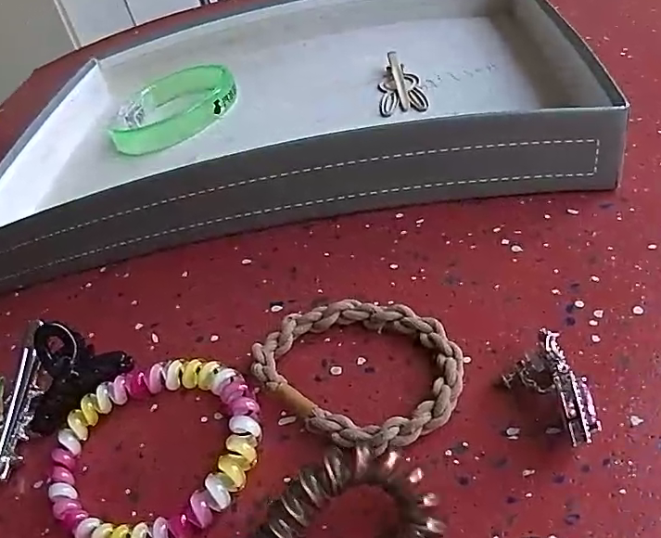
<question>What's the range from the camera to pixel column 187, row 167? (Unit: centimetres) Round it. Use a full sentence.</question>
<answer>Pixel column 187, row 167 is at a depth of 20 centimetres.</answer>
<question>Need depth of pixel column 80, row 52 from the camera. (Unit: centimetres) Round it. Use a full sentence.</question>
<answer>Pixel column 80, row 52 lies at roughly 55 centimetres from the camera.</answer>
<question>Estimate depth: pixel column 57, row 1. (Unit: centimetres) Round it. Use a full sentence.</question>
<answer>From the viewpoint of this photo, pixel column 57, row 1 is 89 centimetres away.</answer>
